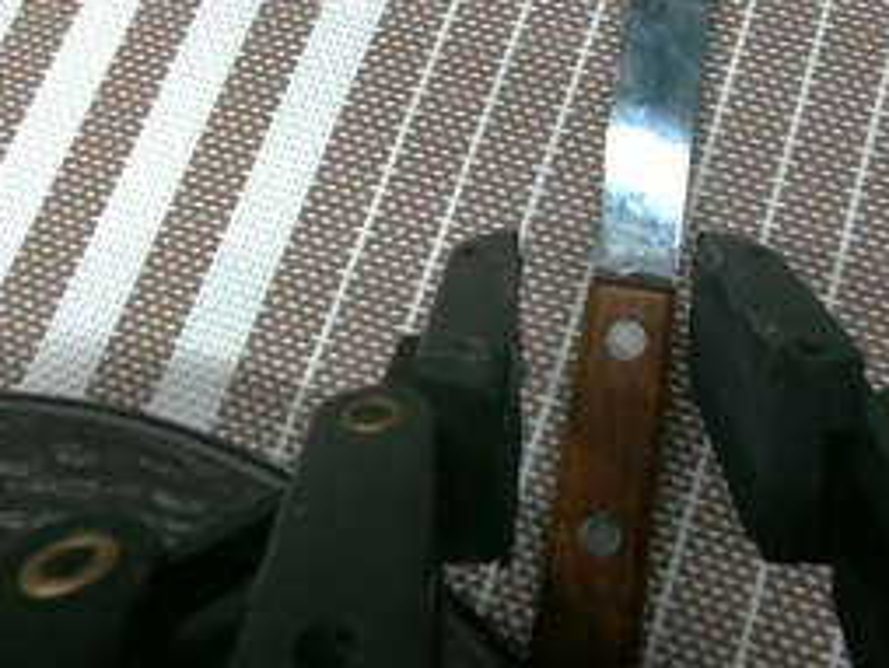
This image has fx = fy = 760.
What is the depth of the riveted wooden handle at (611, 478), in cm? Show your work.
Real span ≈ 1.2 cm
Edge pixels: (560, 471), (654, 484)
Apparent span = √((654 − 560)² + (484 − 471)²) = 95 px
Distance = focal length × real span / apparent span = 760 × 1.2 / 95 = 9.6 cm
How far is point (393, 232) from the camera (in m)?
0.13
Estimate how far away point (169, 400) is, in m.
0.12
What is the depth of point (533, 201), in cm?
12.9
